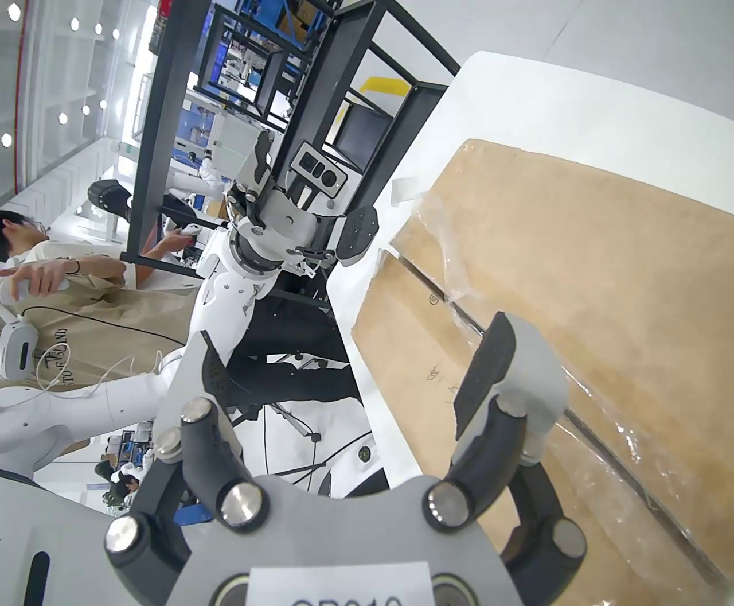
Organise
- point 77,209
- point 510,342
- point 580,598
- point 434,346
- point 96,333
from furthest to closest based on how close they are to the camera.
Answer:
point 77,209, point 96,333, point 434,346, point 580,598, point 510,342

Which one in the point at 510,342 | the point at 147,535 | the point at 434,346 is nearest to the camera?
the point at 147,535

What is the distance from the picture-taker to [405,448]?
44.9 cm

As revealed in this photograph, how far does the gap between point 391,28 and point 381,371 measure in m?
2.76

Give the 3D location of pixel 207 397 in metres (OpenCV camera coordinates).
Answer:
(-0.044, 0.027, 0.083)

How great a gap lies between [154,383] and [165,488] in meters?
0.52

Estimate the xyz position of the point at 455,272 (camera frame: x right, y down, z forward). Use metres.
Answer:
(0.082, -0.027, 0.230)

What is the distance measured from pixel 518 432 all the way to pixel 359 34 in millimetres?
796

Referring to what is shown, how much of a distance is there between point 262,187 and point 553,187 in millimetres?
235

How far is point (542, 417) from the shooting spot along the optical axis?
7.6cm

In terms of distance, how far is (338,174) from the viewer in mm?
327

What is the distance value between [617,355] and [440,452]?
138mm

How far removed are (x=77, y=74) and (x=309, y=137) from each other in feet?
18.56

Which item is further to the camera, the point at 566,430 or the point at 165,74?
the point at 165,74

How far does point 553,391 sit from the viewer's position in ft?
0.25

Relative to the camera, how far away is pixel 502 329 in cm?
9.3

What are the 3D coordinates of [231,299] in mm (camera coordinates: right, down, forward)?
(-170, -8, 382)

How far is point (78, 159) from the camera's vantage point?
159.58 inches

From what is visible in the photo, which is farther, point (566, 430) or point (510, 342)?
point (566, 430)

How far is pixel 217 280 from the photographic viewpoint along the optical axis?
371mm

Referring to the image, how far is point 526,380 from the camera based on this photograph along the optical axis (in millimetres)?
76

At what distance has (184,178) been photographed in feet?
4.24

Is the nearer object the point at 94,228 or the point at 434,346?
the point at 434,346
